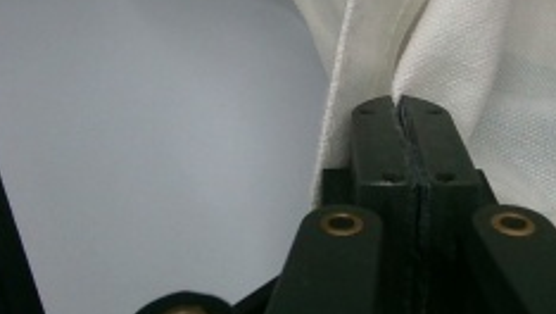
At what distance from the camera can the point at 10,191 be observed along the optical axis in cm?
15.7

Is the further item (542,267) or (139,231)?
(139,231)

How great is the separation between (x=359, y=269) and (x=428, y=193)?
0.022 metres

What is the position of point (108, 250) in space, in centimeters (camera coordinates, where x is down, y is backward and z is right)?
(2.4, -14.6, -4.4)

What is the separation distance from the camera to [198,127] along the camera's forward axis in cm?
15.7

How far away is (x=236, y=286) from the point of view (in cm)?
13.7

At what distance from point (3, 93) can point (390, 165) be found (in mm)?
135

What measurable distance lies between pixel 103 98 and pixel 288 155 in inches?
2.39

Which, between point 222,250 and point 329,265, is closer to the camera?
point 329,265

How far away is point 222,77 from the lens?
0.535 ft

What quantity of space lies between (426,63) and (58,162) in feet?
0.354

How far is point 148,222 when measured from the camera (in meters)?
0.147

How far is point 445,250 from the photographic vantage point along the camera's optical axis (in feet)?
0.266

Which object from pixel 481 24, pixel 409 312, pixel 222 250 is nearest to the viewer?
pixel 409 312

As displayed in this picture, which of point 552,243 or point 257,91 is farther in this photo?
point 257,91

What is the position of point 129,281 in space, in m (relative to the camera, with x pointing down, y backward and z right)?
(0.031, -0.142, -0.037)

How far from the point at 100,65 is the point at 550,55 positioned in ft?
0.446

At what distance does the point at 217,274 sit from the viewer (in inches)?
5.46

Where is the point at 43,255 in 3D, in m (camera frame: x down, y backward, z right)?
(0.025, -0.148, -0.060)

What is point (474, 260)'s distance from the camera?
7.1cm

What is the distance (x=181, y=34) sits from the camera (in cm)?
17.1

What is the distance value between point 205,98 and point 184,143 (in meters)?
0.016

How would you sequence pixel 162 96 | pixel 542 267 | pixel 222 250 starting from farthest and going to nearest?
pixel 162 96, pixel 222 250, pixel 542 267
